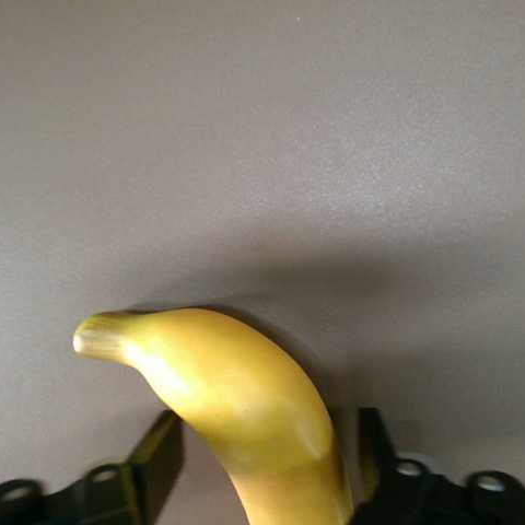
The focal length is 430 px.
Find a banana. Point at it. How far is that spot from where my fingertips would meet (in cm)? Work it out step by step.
Where the fingertips would meet: at (271, 427), depth: about 16.4 cm
Banana: at (224, 377), depth: about 13.0 cm
Ahead = object depth - fingertip depth = 13.0 - 16.4 = -3.4 cm
Right of the fingertips: about -1.2 cm
Down from the fingertips: about -2.8 cm
Distance = sqrt(ahead^2 + right^2 + down^2) = sqrt((-3.4)^2 + (-1.2)^2 + (-2.8)^2) = 4.6 cm
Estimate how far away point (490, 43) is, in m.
0.141
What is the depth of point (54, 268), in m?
0.163
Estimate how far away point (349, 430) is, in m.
0.159
